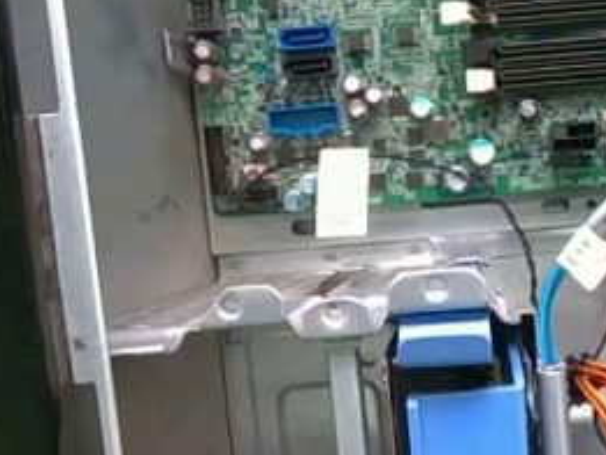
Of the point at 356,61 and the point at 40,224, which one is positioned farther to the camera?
the point at 356,61

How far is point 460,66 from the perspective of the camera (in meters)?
0.296

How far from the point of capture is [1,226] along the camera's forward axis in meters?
0.156

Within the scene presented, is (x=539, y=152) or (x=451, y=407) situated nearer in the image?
(x=451, y=407)

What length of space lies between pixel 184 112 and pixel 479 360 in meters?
0.173

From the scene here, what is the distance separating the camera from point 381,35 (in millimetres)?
300

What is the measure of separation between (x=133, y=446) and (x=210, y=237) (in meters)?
0.101

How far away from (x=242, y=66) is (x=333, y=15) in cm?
3.3

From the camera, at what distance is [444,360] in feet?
0.516

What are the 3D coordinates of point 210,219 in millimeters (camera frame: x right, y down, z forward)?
(-30, -2, 319)

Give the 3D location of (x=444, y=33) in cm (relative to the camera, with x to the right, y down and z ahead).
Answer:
(4.6, -6.2, 29.6)

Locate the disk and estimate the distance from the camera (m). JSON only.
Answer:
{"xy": [470, 451], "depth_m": 0.160}

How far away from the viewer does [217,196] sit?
1.026ft

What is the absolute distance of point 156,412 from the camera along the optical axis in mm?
255

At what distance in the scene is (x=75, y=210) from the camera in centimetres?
16.1

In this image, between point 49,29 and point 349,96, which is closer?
point 49,29

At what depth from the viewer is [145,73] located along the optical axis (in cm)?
27.5

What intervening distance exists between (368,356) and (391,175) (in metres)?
0.139
